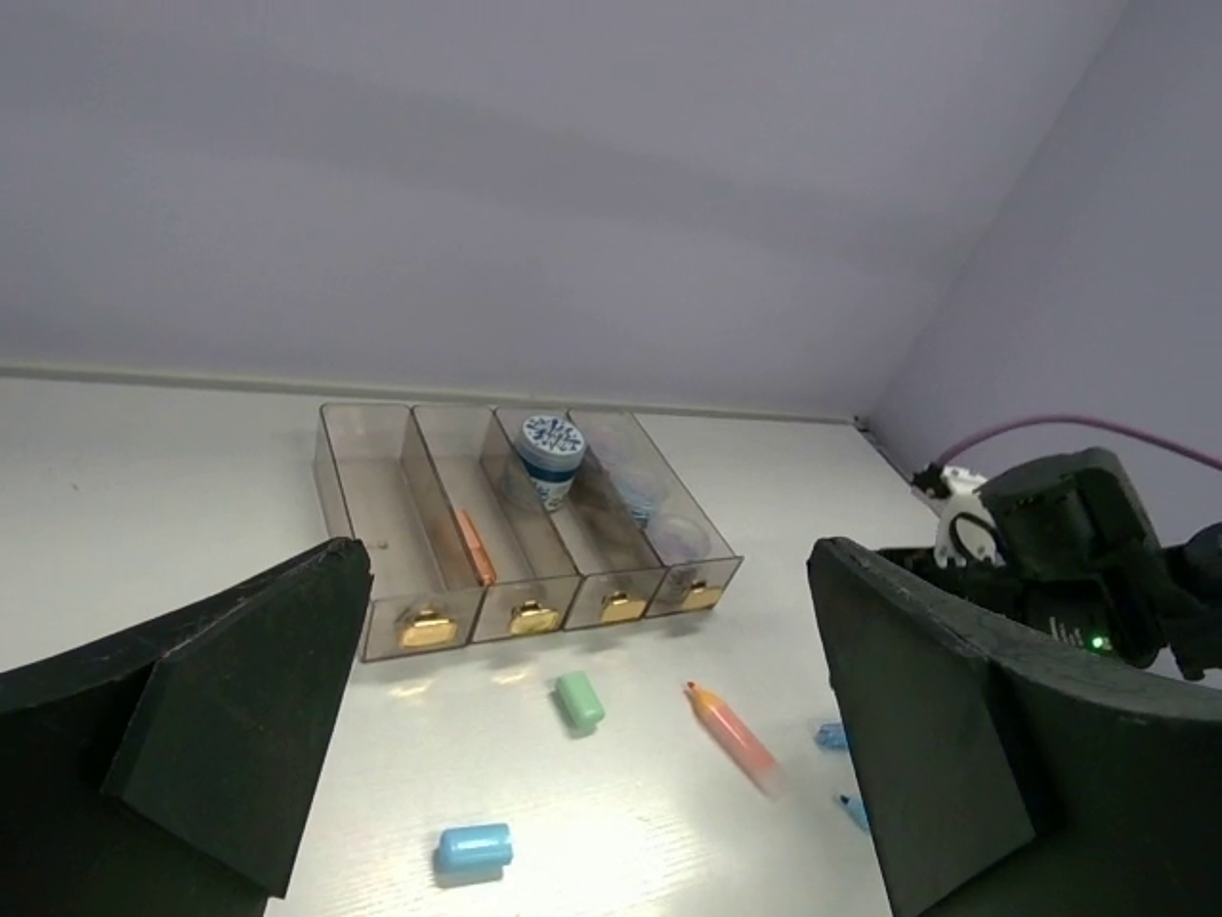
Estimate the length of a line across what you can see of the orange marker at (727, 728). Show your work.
True size ≈ 10.1 cm
Edges: (687, 683), (780, 787)
Apparent size = √((780 − 687)² + (787 − 683)²) = 140 px
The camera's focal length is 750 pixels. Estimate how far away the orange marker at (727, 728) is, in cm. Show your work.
Depth = focal length × true size / apparent size = 750 × 10.1 / 140 = 54.1 cm
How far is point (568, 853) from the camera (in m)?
0.462
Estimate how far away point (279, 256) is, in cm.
68.3
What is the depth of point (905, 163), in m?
0.864
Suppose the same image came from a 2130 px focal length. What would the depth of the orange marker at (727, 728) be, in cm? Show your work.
Depth = focal length × true size / apparent size = 2130 × 10.1 / 140 = 153.7 cm
